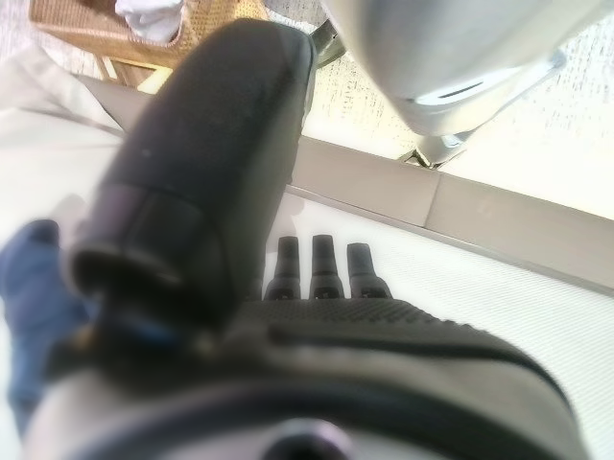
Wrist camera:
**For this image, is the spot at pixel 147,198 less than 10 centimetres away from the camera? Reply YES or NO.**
YES

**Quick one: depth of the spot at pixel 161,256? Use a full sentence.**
Looking through the camera, the spot at pixel 161,256 is about 4.9 centimetres away.

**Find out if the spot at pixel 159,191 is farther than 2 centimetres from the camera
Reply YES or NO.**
YES

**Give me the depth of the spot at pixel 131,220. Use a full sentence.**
The depth at the spot at pixel 131,220 is 5.0 centimetres.

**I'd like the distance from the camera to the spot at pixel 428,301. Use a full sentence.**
The depth of the spot at pixel 428,301 is 24.8 centimetres.

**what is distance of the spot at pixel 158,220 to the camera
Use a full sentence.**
The depth of the spot at pixel 158,220 is 5.0 centimetres.

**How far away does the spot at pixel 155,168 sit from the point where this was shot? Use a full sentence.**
From the look of it, the spot at pixel 155,168 is 5.3 centimetres from the camera.

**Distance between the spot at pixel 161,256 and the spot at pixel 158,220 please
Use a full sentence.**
Between the spot at pixel 161,256 and the spot at pixel 158,220, the distance is 0.6 centimetres.

